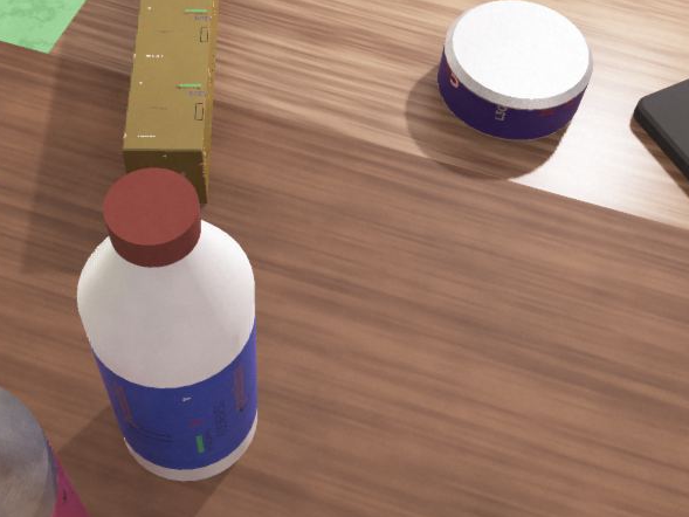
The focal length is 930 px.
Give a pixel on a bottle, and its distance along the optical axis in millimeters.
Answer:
[172,328], 310 millimeters

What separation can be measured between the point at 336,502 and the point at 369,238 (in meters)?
0.144

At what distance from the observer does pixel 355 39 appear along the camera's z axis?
572 millimetres

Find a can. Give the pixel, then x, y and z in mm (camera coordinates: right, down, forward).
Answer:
[514,70], at (94, -104, 517)

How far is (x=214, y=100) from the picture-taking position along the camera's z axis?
537mm

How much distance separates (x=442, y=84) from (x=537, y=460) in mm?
224

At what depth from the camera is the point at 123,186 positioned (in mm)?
293

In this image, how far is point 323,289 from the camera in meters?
0.474

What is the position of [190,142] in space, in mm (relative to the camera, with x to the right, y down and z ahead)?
(-77, -58, 461)

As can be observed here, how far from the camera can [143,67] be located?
1.593 ft

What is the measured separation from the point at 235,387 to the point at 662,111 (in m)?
0.319

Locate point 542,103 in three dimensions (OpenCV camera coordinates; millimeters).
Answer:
(108, -85, 509)

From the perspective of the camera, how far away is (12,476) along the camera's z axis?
0.275m

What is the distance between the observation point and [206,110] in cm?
48.4

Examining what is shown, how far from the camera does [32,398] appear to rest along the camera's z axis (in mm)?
431
